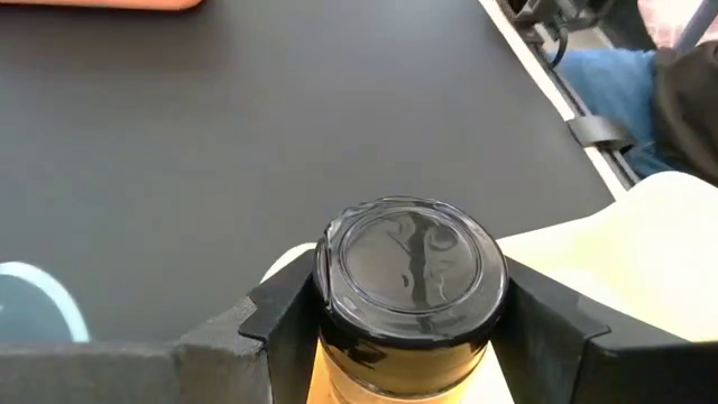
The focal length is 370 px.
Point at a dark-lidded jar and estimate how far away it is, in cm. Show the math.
Position in the image: (412, 278)
Edges: (322, 300), (503, 300)
Span in the image = 503 - 322 = 181 px
True span ≈ 4.0 cm
Distance = focal length × true span / span in the image = 370 × 4.0 / 181 = 8.2 cm
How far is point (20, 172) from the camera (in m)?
0.19
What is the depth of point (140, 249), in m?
0.18
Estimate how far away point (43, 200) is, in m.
0.18
